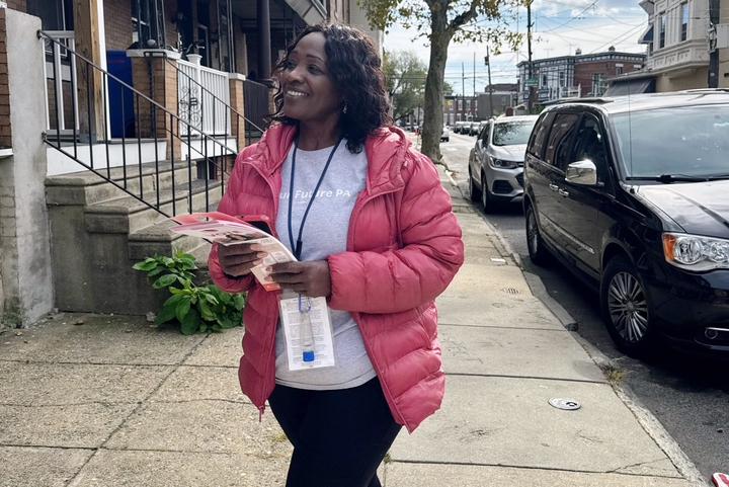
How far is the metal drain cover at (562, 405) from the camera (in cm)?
421.5
